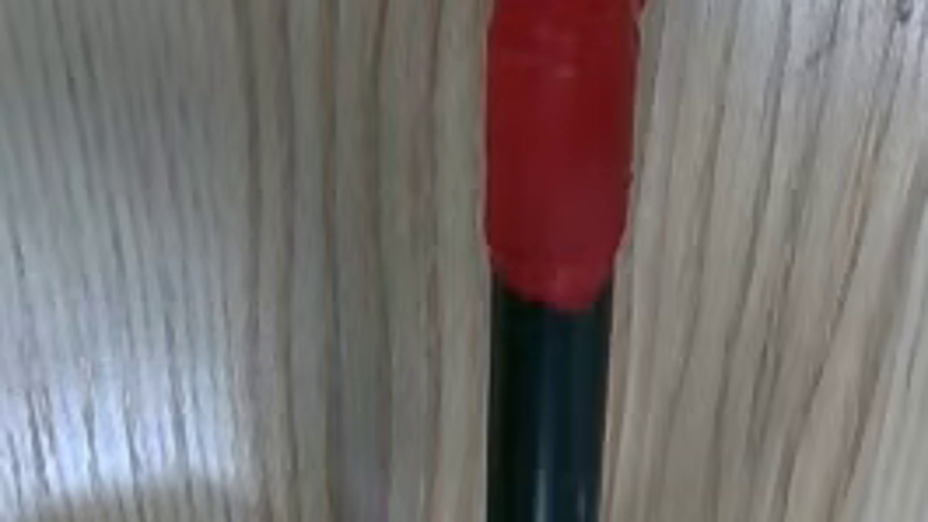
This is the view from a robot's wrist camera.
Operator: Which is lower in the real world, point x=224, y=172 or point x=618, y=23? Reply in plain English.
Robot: It's point x=224, y=172.
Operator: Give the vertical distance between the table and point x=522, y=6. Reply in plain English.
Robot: It's 2.6 cm up.
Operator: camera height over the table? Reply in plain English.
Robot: The camera is at 12.2 cm.
